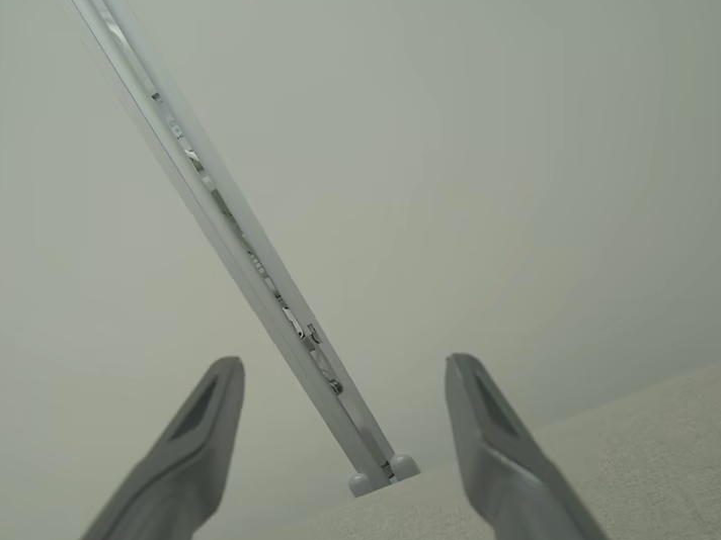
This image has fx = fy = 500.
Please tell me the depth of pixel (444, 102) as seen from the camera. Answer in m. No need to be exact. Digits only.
0.63

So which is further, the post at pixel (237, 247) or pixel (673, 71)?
post at pixel (237, 247)

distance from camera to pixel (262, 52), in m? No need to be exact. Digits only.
0.64

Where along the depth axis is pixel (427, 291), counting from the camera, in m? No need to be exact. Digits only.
0.70

